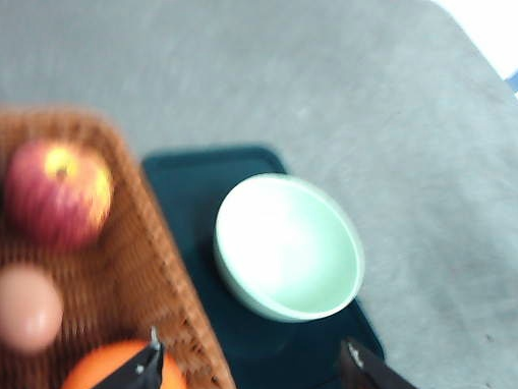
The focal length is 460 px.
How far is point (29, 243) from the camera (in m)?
0.343
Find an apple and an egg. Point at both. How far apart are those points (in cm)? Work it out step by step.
Apple: pixel (58, 180), depth: about 30.8 cm
Egg: pixel (22, 297), depth: about 29.2 cm
Difference in the image plane: about 7.7 cm
Depth difference = 30.8 - 29.2 = 1.6 cm
Distance = sqrt(difference in the image plane^2 + depth difference^2) = sqrt(7.7^2 + 1.6^2) = 7.9 cm
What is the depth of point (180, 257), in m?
0.411
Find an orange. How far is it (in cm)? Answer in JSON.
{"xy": [104, 360], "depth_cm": 27.9}
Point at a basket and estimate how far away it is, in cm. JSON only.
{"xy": [124, 285], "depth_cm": 35.8}
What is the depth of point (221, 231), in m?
0.377
